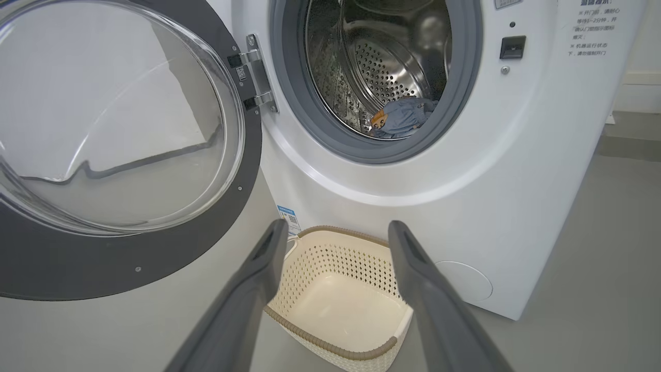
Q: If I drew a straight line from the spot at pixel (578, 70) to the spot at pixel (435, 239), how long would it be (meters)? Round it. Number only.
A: 0.30
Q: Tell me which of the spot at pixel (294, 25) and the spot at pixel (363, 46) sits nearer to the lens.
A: spot at pixel (294, 25)
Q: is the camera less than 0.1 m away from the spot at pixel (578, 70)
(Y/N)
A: N.
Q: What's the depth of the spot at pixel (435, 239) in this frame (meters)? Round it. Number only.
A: 0.43
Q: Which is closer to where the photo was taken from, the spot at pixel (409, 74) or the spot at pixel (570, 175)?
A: spot at pixel (570, 175)
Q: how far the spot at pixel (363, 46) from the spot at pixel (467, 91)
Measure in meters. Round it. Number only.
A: 0.44
